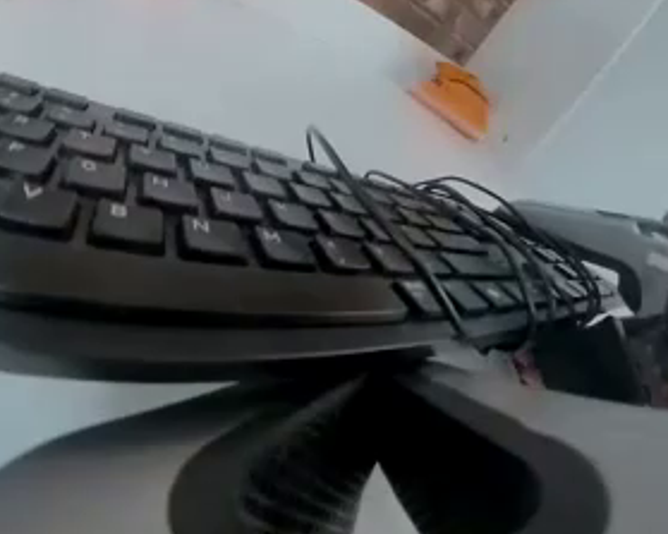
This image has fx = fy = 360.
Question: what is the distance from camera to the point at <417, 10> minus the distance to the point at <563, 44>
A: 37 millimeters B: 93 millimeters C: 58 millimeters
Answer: B

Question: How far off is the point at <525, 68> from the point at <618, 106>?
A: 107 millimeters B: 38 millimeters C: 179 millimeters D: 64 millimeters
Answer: C

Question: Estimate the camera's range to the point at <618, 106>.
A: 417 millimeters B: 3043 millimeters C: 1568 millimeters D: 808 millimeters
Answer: A

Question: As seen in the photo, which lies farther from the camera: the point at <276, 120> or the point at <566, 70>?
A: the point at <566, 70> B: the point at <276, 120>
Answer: A

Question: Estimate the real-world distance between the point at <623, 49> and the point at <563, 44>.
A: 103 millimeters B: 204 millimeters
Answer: A

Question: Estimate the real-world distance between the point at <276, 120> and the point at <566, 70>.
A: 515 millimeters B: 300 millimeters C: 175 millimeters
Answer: A

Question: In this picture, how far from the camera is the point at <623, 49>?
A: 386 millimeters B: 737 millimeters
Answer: A

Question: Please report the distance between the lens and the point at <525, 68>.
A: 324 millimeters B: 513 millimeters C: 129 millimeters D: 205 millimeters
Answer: B

